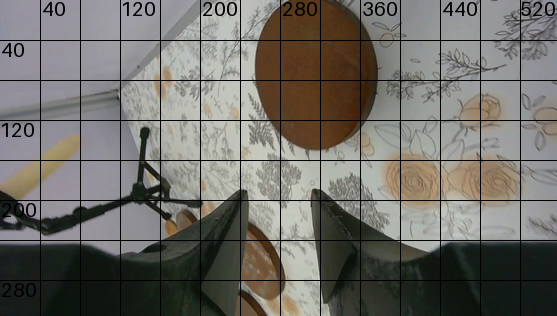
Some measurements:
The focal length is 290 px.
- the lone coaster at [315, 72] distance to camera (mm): 199
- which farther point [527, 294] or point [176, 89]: point [176, 89]
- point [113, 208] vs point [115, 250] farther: point [115, 250]
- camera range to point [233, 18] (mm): 261
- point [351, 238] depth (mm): 81
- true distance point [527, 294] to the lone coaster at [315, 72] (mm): 186
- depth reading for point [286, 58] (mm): 214
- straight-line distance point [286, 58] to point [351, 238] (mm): 167
